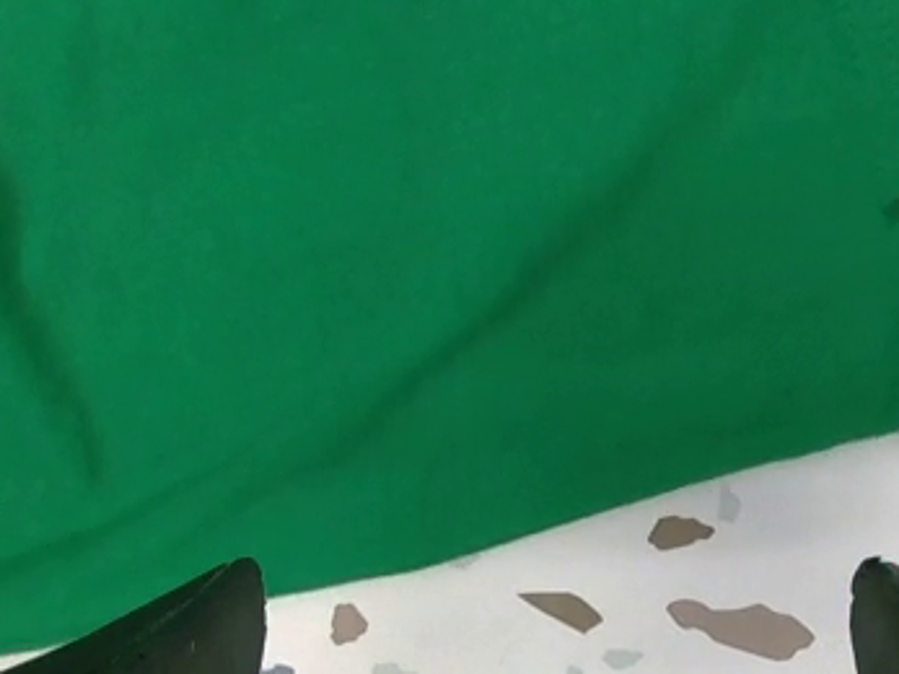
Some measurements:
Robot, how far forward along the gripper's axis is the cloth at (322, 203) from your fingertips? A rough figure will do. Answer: ~9 centimeters
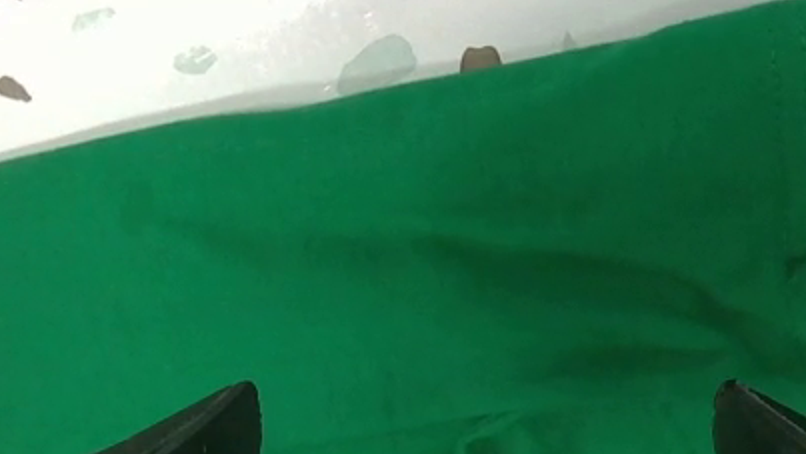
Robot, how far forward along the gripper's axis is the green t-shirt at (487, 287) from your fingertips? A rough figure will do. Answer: ~5 centimeters
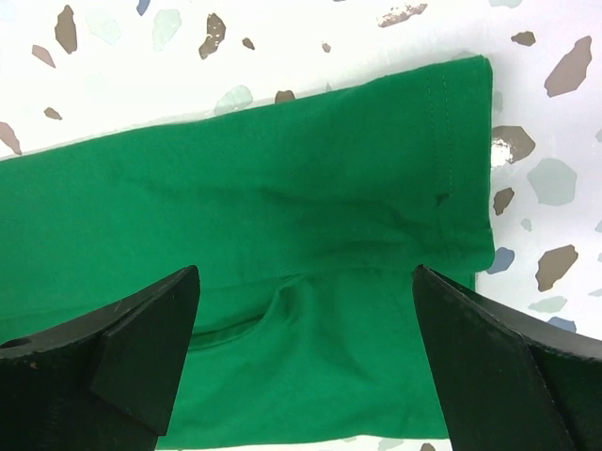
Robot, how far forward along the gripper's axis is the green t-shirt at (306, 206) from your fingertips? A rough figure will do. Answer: ~5 centimeters
